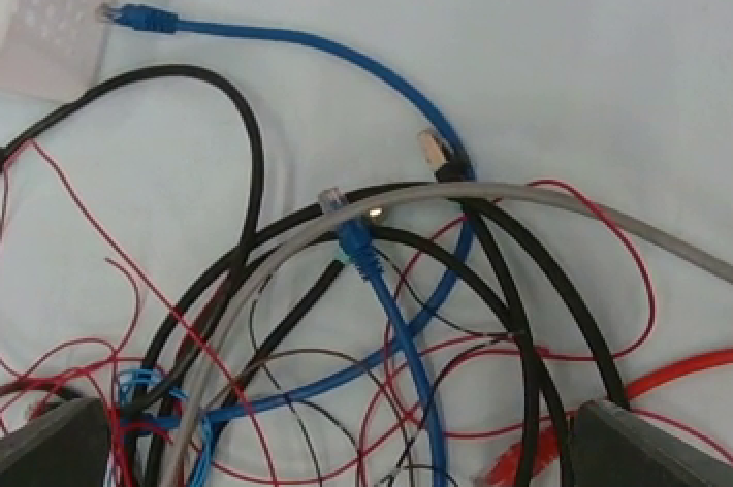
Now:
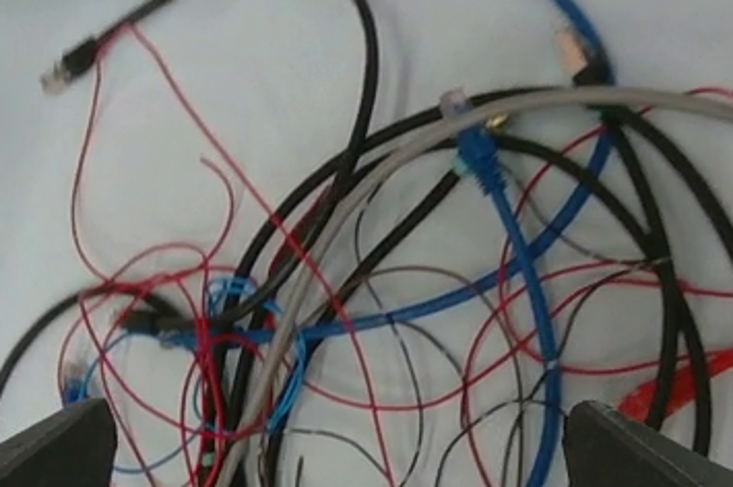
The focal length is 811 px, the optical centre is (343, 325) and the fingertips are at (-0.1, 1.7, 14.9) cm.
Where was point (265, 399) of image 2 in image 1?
[176, 482]
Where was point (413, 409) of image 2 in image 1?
[314, 482]
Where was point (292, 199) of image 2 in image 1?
[191, 293]
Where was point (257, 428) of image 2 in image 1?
out of view
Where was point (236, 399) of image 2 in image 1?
[149, 484]
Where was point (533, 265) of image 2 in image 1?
[413, 341]
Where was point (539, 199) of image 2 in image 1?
[414, 283]
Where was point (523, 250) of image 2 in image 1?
[402, 329]
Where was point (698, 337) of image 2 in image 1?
[558, 398]
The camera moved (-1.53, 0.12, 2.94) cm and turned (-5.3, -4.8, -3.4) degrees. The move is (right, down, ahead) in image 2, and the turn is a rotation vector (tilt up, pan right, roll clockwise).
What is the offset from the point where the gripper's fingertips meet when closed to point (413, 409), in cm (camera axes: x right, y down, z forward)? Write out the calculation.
Match in image 1: (314, 482)
Lens distortion: small
Without the rotation = (314, 482) rotated by (5.3, 4.8, 3.4) degrees = (375, 405)
Shift in x = 375 - 413 = -38 px
Pixels from centre = 375 - 343 = 32 px
Depth = (focal length × move right - pixels from centre × move ahead) / shift = (811 × (-1.53) - 32 × 2.94) / (-38) = (-1240.83 - 94.08) / (-38) = -1334.91 / (-38) = 35.1 cm
Right of the camera = (x - centre x) × depth / focal length = (413 - 343) × 35.1 / 811 = 3.0 cm
Down from the camera = (y - centre y) × depth / focal length = (409 - 325) × 35.1 / 811 = 3.6 cm
Offset = (right, down, depth) - fingertips = (3.0, 3.6, 35.1) - (-0.1, 1.7, 14.9) = (3.1, 1.9, 20.2) cm
Between the fingers? no
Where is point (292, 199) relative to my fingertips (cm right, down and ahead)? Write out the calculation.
Match in image 1: (191, 293)
Lens distortion: small
Without the rotation = (191, 293) rotated by (5.3, 4.8, 3.4) degrees = (264, 211)
Shift in x = 264 - 292 = -28 px
Pixels from centre = 264 - 343 = -79 px
Depth = (focal length × move right - pixels from centre × move ahead) / shift = (811 × (-1.53) - (-79) × 2.94) / (-28) = (-1240.83 - (-232.26)) / (-28) = -1008.57 / (-28) = 36.0 cm
Right of the camera = (x - centre x) × depth / focal length = (292 - 343) × 36.0 / 811 = -2.3 cm
Down from the camera = (y - centre y) × depth / focal length = (199 - 325) × 36.0 / 811 = -5.6 cm
Offset = (right, down, depth) - fingertips = (-2.3, -5.6, 36.0) - (-0.1, 1.7, 14.9) = (-2.2, -7.3, 21.1) cm
Between the fingers? no
